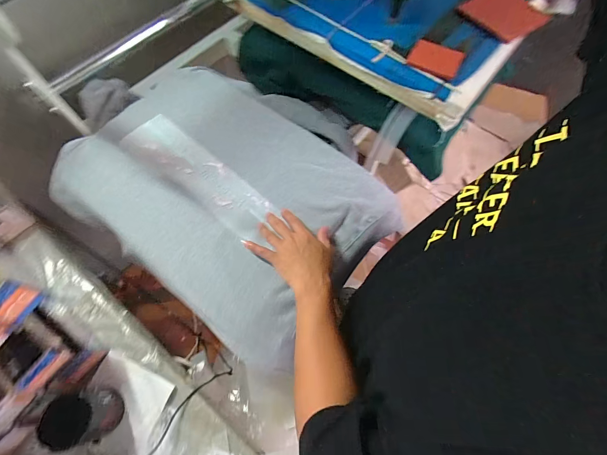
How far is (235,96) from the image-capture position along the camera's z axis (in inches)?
27.30

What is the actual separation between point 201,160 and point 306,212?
0.806ft

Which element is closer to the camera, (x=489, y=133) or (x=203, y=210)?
(x=203, y=210)

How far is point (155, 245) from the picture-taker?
1.774ft

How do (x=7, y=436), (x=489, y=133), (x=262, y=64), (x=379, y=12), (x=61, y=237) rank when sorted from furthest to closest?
(x=489, y=133) > (x=61, y=237) > (x=262, y=64) > (x=379, y=12) > (x=7, y=436)

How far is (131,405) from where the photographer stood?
0.551 meters

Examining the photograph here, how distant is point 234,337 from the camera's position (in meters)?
0.496

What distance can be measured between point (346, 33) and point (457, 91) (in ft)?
0.842

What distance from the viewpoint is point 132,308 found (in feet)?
4.232

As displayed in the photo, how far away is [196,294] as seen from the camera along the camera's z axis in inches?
19.91

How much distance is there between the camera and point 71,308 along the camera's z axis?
0.638 m

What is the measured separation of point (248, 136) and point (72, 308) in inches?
20.53

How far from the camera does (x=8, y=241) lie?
2.157 feet

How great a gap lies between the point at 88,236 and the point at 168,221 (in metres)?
0.578

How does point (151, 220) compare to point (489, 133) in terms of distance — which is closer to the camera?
point (151, 220)

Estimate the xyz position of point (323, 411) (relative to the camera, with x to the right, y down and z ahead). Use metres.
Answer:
(0.021, 0.192, 0.315)

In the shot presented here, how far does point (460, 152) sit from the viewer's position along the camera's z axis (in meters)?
1.767

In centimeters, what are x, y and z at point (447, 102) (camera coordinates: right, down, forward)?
(26.3, -22.8, 55.2)

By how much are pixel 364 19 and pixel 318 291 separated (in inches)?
22.77

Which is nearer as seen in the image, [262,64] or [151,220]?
[151,220]

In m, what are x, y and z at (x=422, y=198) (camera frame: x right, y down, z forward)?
(0.634, -0.154, 1.601)

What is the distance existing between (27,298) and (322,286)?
17.00 inches

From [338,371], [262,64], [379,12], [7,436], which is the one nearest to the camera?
[338,371]
